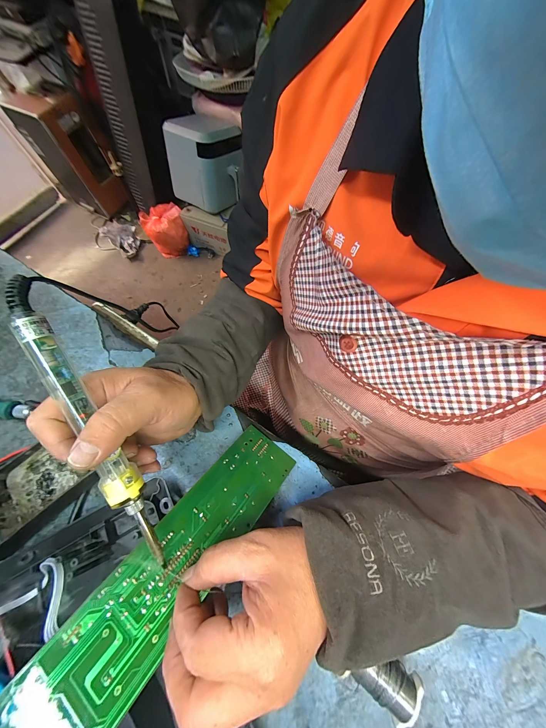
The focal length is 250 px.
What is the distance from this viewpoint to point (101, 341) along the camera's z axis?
35.4 centimetres

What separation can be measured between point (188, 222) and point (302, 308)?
147.9 centimetres

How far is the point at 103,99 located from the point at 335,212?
2046 mm

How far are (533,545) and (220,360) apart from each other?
1.015 ft

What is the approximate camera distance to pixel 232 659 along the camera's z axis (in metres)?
0.141

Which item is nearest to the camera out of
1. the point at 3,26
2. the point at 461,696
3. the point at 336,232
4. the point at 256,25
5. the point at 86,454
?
the point at 86,454

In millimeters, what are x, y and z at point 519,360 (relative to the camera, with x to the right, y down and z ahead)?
(148, -2, 148)

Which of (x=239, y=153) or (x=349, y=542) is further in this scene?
(x=239, y=153)

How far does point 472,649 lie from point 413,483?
151 millimetres

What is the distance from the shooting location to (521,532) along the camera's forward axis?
0.197 meters

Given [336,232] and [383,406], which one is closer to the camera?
[336,232]

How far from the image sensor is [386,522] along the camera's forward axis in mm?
197

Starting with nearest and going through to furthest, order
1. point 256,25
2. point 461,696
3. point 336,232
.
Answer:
1. point 336,232
2. point 461,696
3. point 256,25

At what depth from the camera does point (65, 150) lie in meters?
1.433

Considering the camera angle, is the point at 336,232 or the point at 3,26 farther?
the point at 3,26

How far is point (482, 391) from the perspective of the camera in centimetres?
16.8

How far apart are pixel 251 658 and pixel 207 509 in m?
0.113

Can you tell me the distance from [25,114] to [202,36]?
40.94 inches

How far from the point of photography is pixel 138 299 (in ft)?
4.726

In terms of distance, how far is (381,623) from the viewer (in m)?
0.162

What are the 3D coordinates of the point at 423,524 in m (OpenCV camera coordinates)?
(0.118, 0.126, 0.193)

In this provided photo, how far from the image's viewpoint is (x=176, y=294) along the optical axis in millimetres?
1444

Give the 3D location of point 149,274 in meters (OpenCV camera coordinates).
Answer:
(-0.752, -0.543, 1.501)
